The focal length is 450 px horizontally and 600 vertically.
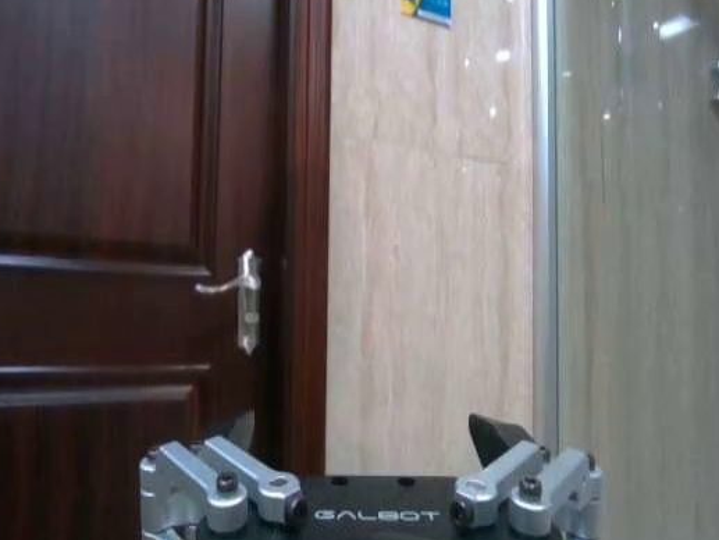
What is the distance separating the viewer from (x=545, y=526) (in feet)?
0.403

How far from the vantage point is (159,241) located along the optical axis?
778mm

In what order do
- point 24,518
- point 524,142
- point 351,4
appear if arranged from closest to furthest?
point 24,518 < point 351,4 < point 524,142

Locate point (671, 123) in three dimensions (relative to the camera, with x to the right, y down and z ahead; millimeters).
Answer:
(533, -189, 793)

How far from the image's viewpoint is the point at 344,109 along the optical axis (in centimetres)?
83.7

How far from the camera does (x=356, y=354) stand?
0.818 metres

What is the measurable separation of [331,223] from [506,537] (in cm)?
70.9

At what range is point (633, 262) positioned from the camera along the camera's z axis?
2.752ft

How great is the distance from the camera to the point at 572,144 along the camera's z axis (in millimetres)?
973

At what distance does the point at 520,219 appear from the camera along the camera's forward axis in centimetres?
98.2

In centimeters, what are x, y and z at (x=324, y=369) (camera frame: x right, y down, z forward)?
(-6.2, 12.9, 77.5)

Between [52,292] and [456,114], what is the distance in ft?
2.568

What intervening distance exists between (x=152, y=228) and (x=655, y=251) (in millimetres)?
882

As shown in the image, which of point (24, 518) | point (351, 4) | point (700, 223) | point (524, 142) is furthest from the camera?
point (524, 142)

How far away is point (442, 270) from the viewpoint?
89.8cm

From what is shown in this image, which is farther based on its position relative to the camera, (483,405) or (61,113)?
(483,405)

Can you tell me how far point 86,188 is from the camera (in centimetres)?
73.5

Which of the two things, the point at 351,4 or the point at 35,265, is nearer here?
the point at 35,265

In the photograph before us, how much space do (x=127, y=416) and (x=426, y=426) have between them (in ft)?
1.765

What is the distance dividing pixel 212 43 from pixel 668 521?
3.301ft

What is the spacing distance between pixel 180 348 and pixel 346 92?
0.463 m

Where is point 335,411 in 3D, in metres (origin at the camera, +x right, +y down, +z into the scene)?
(-0.044, 0.188, 0.797)
